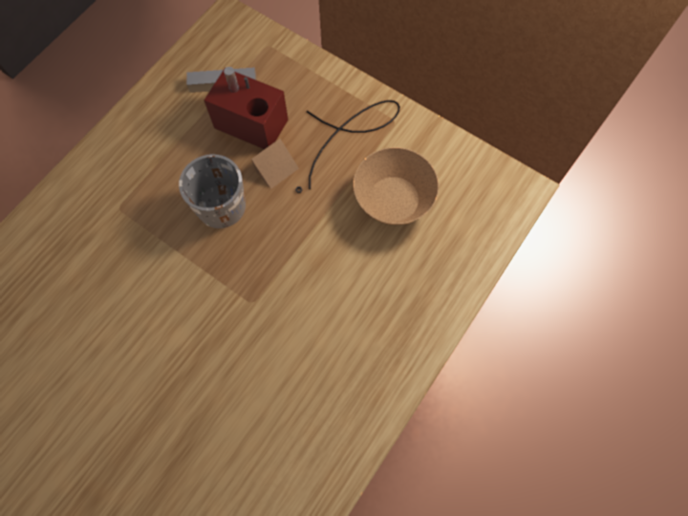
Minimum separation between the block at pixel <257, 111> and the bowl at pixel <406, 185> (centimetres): 15.0
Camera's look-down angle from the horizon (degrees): 70
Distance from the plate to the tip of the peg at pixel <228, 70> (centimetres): 4.3
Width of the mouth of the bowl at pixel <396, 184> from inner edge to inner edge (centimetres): 12.1
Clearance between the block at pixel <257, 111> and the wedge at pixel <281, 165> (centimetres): 1.2
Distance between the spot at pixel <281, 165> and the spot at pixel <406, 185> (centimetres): 19.6
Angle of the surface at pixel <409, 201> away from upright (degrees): 90
